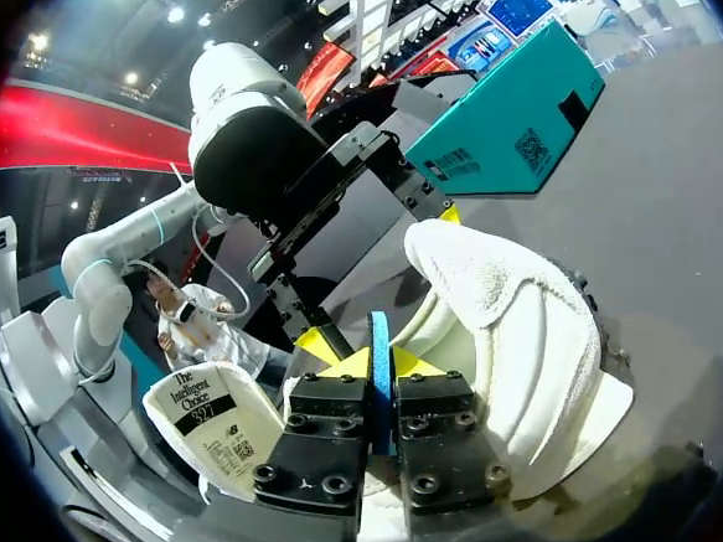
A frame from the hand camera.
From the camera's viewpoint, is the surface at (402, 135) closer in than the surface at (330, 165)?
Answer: no
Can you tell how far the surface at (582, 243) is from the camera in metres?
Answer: approx. 0.15 metres
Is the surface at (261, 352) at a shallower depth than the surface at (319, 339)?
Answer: no
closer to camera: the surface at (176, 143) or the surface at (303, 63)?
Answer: the surface at (176, 143)
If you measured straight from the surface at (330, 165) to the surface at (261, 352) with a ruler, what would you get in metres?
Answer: approx. 1.33 metres
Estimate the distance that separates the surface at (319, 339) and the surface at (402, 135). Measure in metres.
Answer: approx. 2.62 metres
